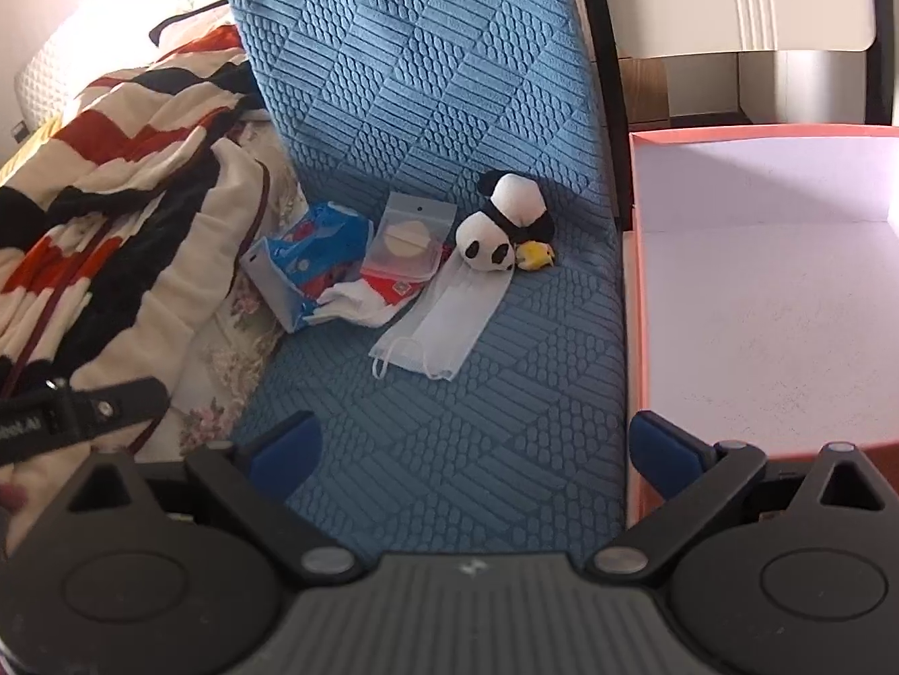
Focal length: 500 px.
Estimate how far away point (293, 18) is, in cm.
44.1
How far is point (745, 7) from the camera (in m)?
0.36
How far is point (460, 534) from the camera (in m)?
0.31
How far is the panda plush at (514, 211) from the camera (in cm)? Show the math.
Real span ≈ 10.3 cm
Opposite edges: (489, 270), (529, 178)
Span in pixels = sqrt((529 - 489)^2 + (270 - 178)^2) = 100 px
Distance = focal length * real span / span in pixels = 500 * 10.3 / 100 = 51.5 cm
